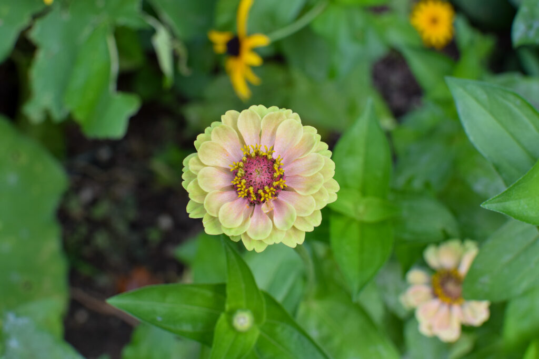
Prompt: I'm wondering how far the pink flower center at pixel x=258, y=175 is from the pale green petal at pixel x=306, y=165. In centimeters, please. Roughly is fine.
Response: 2 cm or so.

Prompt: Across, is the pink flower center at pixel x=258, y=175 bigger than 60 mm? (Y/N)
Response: N

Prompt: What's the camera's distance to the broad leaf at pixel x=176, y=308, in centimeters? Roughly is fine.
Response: About 34 cm.

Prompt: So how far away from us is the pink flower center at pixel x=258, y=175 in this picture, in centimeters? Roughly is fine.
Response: Estimated at 31 cm.

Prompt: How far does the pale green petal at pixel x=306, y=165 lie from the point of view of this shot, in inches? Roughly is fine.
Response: I'd estimate 12 in.

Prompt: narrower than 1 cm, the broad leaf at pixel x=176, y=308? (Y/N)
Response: N

